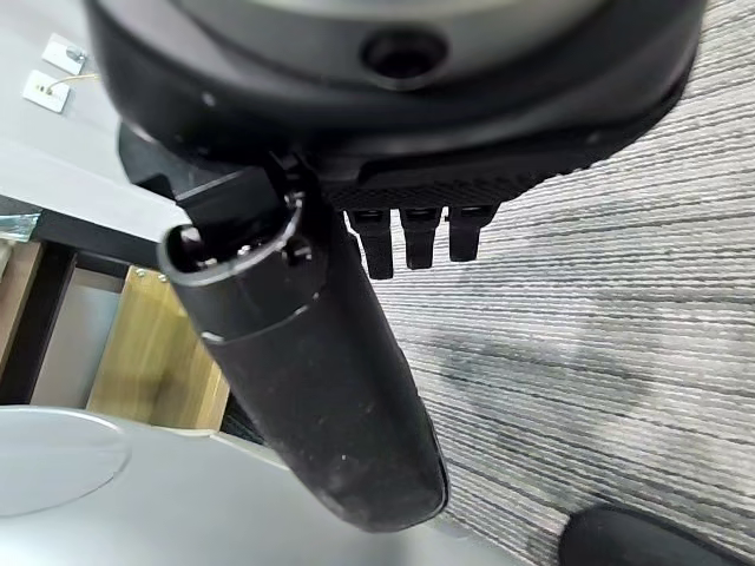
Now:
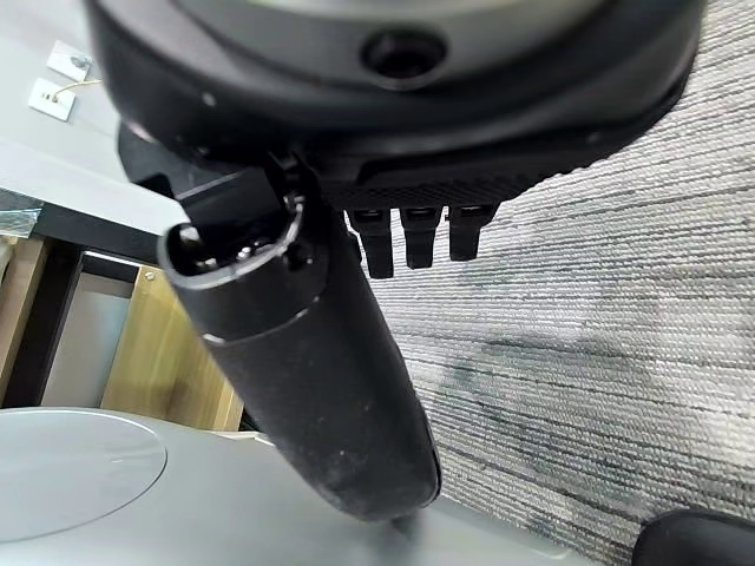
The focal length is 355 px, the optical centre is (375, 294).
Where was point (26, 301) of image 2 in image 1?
[24, 297]
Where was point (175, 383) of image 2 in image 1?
[162, 375]
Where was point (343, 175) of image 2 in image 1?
on the gripper
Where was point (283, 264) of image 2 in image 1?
on the gripper
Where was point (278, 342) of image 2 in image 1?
on the gripper
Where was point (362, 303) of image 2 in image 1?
on the gripper
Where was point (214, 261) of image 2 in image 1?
on the gripper
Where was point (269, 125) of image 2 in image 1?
on the gripper
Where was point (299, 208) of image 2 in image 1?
on the gripper
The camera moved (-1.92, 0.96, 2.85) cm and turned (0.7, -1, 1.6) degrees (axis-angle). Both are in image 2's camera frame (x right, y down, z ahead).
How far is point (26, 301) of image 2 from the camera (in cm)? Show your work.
In image 1: (24, 297)
Lens distortion: small
With the camera's turn undone = (24, 297) rotated by (-0.7, 1, -1.6) degrees = (36, 311)
Shift in x = 36 − 26 = 10 px
Pixels from centre = 36 − 375 = -339 px
Depth = (focal length × move right − pixels from centre × move ahead) ÷ shift = (355 × (-1.92) − (-339) × 2.85) ÷ 10 = (-681.6 − (-966.15)) ÷ 10 = 284.55 ÷ 10 = 28.5 cm
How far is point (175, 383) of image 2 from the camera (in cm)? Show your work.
In image 1: (162, 375)
Lens distortion: small
With the camera's turn undone = (162, 375) rotated by (-0.7, 1, -1.6) degrees = (172, 385)
Shift in x = 172 − 175 = -3 px, too small to triangulate
Depth ≈ 52.5 cm
